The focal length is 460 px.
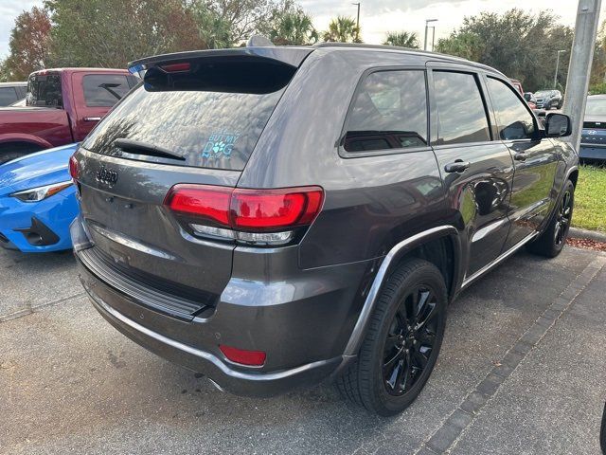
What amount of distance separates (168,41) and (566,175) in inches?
817

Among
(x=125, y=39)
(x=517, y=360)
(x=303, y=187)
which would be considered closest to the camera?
(x=303, y=187)

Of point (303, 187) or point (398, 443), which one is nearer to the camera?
point (303, 187)

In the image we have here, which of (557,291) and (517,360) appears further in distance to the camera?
(557,291)

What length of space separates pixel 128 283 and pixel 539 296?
322 cm

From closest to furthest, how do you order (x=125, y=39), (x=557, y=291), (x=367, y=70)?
(x=367, y=70)
(x=557, y=291)
(x=125, y=39)

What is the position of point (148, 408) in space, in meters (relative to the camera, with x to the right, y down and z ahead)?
(-0.83, 0.96, 2.44)

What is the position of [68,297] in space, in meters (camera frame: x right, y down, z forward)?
(-1.92, 0.57, 3.75)

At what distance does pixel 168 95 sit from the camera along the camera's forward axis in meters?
2.27

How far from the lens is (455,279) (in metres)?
2.67

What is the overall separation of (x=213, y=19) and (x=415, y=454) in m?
27.1

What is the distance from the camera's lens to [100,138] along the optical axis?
242 centimetres

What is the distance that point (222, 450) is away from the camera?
7.08 feet

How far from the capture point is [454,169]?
244 centimetres

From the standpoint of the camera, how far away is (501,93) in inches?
130

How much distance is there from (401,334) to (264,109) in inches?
50.5

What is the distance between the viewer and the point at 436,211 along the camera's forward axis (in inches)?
90.6

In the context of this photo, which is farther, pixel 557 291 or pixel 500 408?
pixel 557 291

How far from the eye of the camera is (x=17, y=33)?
31281 mm

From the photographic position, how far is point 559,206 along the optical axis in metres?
4.35

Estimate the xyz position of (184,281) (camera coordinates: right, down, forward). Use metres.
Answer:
(-0.50, 0.22, 1.91)

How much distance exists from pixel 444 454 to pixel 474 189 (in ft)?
4.70

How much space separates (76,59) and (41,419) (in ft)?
71.1
